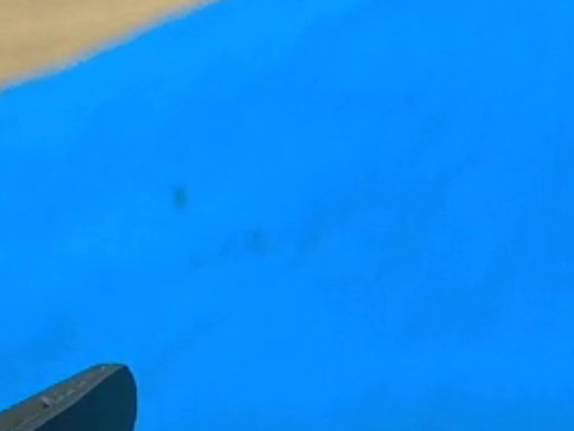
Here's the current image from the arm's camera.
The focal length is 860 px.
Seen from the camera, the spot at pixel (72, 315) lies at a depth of 42.4 centimeters.
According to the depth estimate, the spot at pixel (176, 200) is 41.6 centimeters from the camera.
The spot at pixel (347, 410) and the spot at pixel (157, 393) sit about 9.2 centimeters from each other.
